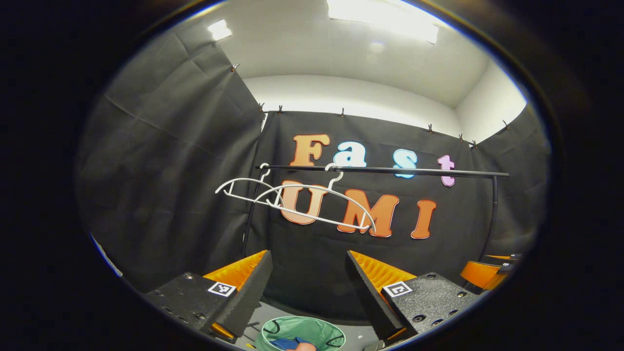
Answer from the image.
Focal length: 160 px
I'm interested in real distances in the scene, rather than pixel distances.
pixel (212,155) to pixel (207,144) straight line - 86 mm
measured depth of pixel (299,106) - 1298 mm
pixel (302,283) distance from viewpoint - 820 mm
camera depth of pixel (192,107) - 519 mm
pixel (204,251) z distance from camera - 674 mm
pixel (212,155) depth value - 761 mm
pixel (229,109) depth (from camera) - 815 mm
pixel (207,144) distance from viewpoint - 709 mm
